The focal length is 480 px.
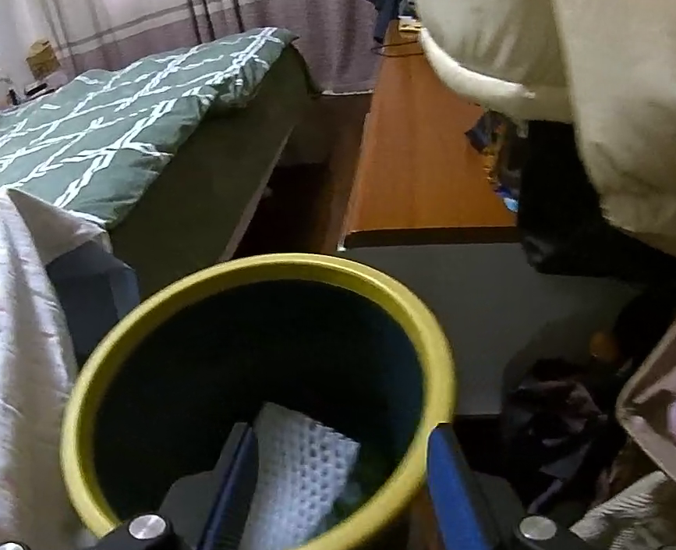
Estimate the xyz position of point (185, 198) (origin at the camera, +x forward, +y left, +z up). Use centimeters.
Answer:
(105.1, 34.8, 17.9)

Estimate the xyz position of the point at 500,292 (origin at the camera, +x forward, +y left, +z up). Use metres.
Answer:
(0.597, -0.211, -0.021)

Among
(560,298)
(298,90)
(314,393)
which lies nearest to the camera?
(314,393)

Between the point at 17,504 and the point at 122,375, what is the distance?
131 millimetres

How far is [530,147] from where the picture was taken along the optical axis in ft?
1.02

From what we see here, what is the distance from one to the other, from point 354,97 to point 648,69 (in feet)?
9.42

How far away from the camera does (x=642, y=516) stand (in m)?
0.27

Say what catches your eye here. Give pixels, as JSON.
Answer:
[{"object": "green bed", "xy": [58, 144]}, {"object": "white paper towel", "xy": [303, 480]}]

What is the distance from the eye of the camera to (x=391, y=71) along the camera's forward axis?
115.7 cm

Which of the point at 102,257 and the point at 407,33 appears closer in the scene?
the point at 102,257

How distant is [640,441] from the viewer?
233 mm

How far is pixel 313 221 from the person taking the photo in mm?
1813

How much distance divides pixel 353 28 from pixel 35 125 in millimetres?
1794

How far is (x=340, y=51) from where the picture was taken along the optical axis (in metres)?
2.62

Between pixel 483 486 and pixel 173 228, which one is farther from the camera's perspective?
pixel 173 228

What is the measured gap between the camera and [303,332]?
14.00 inches

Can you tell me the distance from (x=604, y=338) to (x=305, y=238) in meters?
1.38

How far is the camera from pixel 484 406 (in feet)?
2.40
